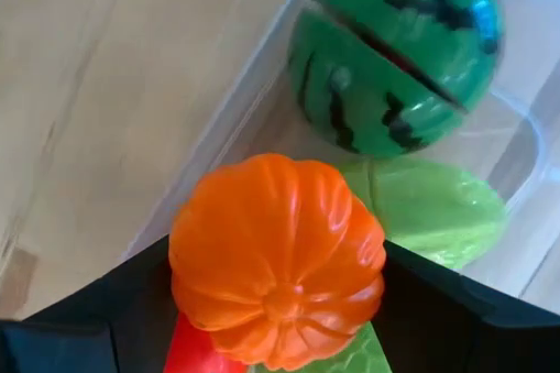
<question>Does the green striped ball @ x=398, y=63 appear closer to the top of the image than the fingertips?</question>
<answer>Yes.</answer>
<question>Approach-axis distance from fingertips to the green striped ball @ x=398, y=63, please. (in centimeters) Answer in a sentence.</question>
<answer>Depth-wise, along the approach, the green striped ball @ x=398, y=63 lies in front of the fingers by 0.7 centimeters.</answer>
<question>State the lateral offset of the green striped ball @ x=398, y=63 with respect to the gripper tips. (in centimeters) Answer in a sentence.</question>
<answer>The left-right offset of the green striped ball @ x=398, y=63 with respect to the end effector is 3.3 centimeters to the right.</answer>
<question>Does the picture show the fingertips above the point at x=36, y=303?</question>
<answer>Yes.</answer>
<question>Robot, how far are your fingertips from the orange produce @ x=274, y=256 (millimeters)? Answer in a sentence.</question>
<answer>From the end effector fingertips to the orange produce @ x=274, y=256 it is 36 millimeters.</answer>
